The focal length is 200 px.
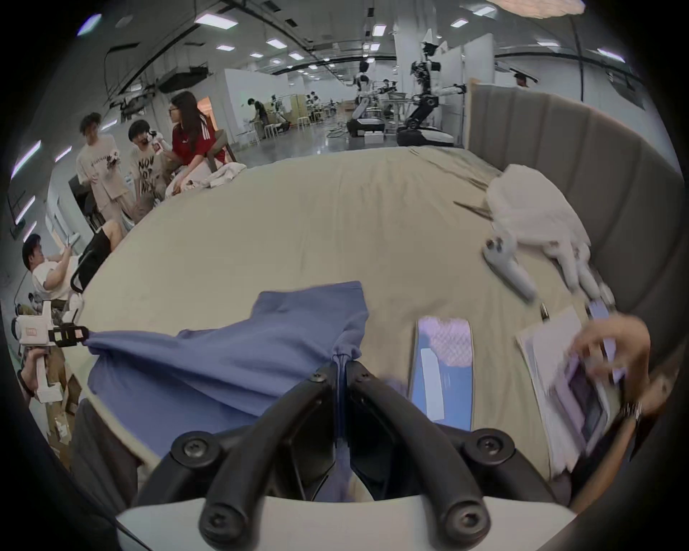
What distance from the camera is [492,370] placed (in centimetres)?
18.2

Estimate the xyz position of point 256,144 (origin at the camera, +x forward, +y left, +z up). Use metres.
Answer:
(4.876, 2.627, 3.924)

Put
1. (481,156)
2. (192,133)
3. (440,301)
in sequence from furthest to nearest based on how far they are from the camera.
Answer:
(192,133) → (481,156) → (440,301)

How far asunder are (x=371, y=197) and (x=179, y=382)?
1.709ft

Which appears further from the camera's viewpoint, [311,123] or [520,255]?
[311,123]

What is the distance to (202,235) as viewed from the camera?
0.472 m

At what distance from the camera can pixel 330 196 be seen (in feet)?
1.639

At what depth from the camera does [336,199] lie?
484 millimetres

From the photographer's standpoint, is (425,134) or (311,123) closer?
(425,134)

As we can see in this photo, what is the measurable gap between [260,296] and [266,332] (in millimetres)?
97

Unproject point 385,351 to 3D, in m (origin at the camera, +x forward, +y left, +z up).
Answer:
(0.225, -0.047, -0.088)

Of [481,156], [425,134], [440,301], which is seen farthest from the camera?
[425,134]

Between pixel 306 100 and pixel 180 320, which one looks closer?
pixel 180 320

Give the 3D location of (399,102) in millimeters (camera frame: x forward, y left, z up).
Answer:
(2776, -1002, 3209)

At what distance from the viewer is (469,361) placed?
194mm

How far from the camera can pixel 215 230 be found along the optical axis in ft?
1.550

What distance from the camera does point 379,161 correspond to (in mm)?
666

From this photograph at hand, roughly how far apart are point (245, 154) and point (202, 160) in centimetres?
403.3

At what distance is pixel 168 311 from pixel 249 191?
1.640 feet

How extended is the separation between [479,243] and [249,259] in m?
0.439

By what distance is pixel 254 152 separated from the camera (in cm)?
401.9

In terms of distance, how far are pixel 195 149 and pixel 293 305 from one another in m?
1.620

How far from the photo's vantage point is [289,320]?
243mm
